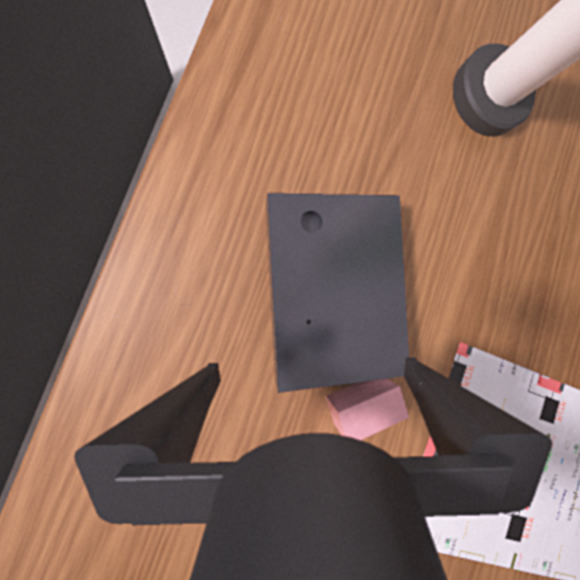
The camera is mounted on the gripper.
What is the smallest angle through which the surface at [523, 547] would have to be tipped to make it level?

0 deg.

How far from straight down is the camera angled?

8 deg.

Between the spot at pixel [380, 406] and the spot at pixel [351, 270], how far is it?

0.118 m.

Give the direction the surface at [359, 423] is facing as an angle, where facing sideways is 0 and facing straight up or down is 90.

90 deg.

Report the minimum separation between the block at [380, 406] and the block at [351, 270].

0.005 m.

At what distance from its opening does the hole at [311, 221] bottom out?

0.010 m.

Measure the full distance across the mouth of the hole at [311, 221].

0.019 m.

